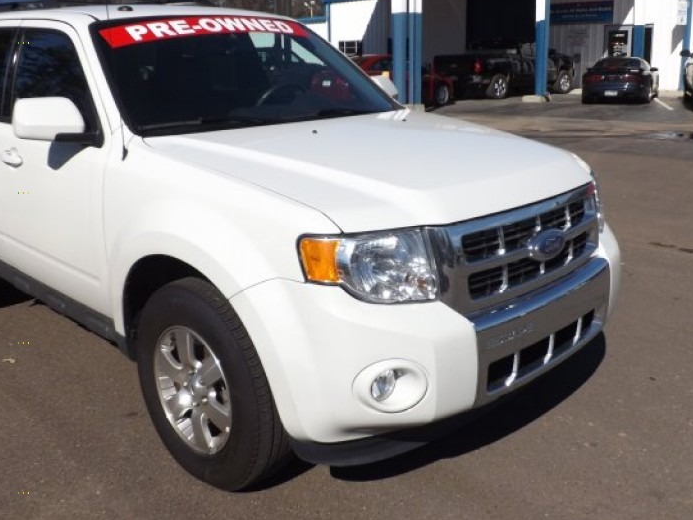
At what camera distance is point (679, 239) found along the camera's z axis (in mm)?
6747

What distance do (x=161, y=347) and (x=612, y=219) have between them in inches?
224

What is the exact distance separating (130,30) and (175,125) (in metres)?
0.63

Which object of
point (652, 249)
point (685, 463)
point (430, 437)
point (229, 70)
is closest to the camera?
point (430, 437)

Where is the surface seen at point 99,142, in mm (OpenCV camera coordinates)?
(-1066, -507, 3271)

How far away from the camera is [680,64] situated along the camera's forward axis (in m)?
28.7

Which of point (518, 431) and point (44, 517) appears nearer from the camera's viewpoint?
point (44, 517)

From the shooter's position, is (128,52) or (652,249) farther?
(652,249)

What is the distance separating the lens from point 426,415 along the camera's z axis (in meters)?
2.56

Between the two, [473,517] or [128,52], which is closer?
[473,517]

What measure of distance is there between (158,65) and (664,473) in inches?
111

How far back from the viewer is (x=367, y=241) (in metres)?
2.49

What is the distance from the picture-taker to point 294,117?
3.76 meters

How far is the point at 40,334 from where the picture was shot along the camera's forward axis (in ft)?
15.3

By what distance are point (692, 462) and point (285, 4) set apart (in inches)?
1158

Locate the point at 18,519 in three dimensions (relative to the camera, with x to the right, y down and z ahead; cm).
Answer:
(-122, 96, 287)

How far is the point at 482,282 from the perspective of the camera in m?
2.67

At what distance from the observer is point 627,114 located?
19.7 m

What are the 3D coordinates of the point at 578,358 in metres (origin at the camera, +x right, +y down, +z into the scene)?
(1.24, 0.52, 4.15)

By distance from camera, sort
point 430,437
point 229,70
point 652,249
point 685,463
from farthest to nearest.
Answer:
point 652,249 > point 229,70 > point 685,463 > point 430,437

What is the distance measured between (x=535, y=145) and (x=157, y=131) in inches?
66.8

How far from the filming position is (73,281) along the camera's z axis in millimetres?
3588

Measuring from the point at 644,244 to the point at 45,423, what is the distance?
5039mm
